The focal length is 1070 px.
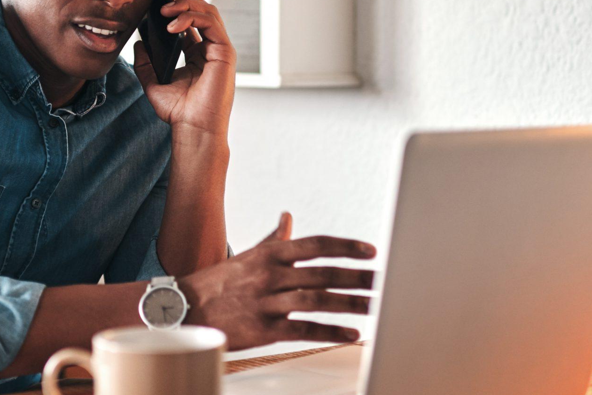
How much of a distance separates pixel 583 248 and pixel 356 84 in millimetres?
1203

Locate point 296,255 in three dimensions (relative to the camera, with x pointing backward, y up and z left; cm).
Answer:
(-89, -5, 0)

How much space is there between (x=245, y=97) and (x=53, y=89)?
0.90 meters

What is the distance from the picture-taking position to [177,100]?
1.45 metres

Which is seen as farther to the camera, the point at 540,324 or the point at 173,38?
the point at 173,38

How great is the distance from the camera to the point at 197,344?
68cm

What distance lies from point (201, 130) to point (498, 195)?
75 cm

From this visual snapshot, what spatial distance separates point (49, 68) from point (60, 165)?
140 mm

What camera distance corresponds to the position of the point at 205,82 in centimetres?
145

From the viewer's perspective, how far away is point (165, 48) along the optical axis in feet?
4.84

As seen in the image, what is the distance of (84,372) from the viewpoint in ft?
3.51

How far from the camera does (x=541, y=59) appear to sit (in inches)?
68.6

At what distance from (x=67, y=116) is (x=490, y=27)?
804 mm

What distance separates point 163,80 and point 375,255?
0.74m

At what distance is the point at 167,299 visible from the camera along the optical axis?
931mm

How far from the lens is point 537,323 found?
807mm

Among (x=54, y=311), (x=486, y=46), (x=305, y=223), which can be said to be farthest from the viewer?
(x=305, y=223)

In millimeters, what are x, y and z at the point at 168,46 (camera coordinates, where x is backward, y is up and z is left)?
(-1475, 211, 177)

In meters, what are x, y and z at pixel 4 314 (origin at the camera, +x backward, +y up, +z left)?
(-0.90, -0.10, 0.25)

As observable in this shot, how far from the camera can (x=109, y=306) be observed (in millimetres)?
931

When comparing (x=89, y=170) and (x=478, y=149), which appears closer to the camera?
(x=478, y=149)

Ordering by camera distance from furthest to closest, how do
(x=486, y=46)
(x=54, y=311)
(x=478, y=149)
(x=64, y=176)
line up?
(x=486, y=46) → (x=64, y=176) → (x=54, y=311) → (x=478, y=149)

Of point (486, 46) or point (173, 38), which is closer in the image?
point (173, 38)
